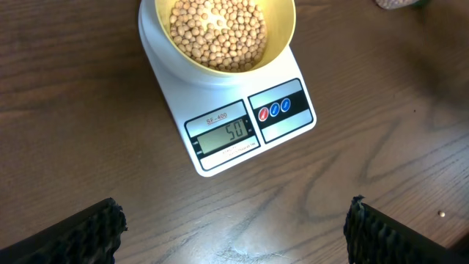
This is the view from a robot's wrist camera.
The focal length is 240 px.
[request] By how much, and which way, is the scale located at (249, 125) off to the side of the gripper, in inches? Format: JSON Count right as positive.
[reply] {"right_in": 0.6}
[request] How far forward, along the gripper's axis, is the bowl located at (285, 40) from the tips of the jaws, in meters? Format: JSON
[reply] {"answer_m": 0.153}
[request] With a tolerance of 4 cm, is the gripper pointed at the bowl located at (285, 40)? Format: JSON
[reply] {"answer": false}
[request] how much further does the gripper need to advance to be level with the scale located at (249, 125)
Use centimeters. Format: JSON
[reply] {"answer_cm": 16.3}
